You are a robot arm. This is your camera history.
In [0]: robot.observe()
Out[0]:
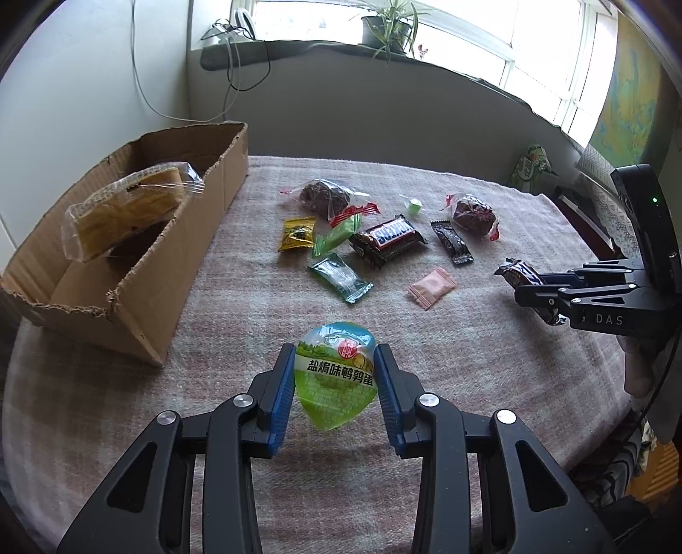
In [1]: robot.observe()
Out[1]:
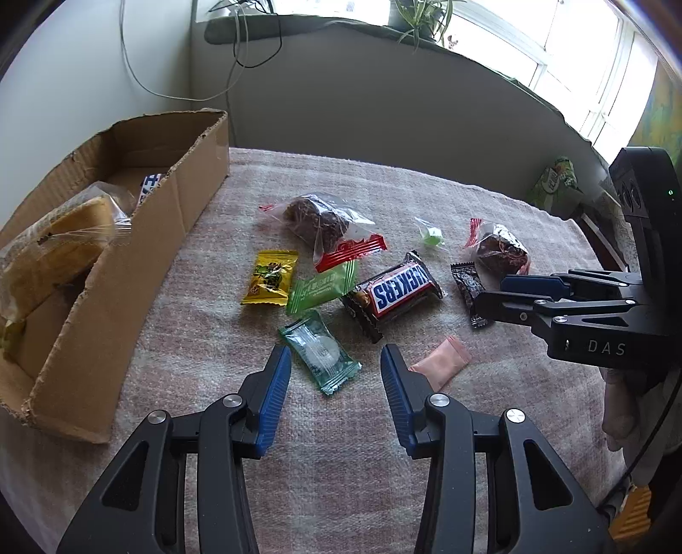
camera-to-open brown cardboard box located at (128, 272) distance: 0.098 m
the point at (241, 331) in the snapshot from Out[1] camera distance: 0.138 m
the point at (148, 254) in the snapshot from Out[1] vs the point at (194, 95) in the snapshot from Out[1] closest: The point at (148, 254) in the snapshot from Out[1]
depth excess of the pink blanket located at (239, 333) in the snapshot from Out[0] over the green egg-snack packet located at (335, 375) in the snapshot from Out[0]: 0.044 m
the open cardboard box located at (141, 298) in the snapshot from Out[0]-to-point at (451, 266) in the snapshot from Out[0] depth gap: 0.119 m
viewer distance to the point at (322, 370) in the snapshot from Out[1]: 0.130 m
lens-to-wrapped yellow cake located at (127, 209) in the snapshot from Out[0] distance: 0.113 m
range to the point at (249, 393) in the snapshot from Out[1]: 0.077 m
